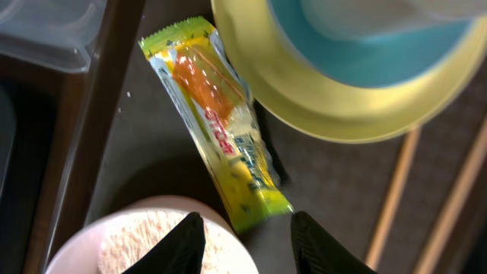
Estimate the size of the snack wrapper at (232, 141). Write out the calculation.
Actual size ~ 13.6 cm
Opposite edges: (172, 25), (270, 216)
Size in pixels = sqrt((270 - 172)**2 + (216 - 25)**2) = 215 px
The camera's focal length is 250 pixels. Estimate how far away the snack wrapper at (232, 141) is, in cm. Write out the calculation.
Distance = focal length * actual size / size in pixels = 250 * 13.6 / 215 = 15.8 cm
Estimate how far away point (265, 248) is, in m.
0.188
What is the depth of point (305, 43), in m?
0.157
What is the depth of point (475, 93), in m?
0.186
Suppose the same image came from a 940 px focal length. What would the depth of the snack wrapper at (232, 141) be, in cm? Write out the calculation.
Distance = focal length * actual size / size in pixels = 940 * 13.6 / 215 = 59.5 cm
